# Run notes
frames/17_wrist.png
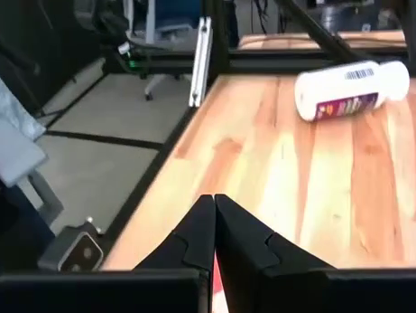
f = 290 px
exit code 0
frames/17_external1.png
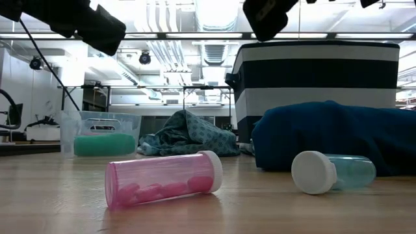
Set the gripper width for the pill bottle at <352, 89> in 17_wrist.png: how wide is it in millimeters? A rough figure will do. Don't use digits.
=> sixty-three millimetres
